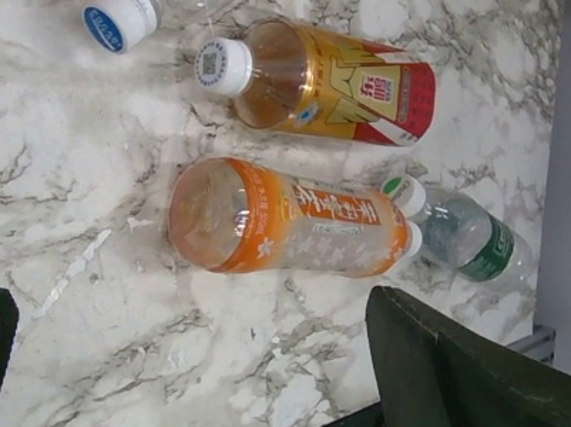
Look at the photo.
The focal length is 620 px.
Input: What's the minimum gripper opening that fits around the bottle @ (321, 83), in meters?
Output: roughly 0.060 meters
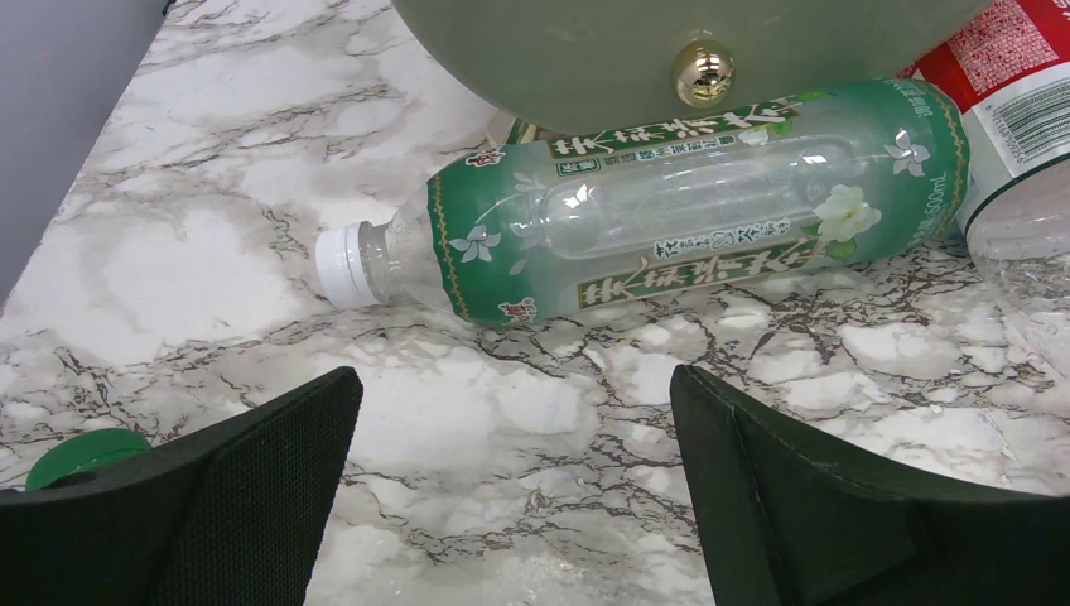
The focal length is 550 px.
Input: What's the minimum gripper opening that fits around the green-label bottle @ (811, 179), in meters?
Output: roughly 0.058 meters
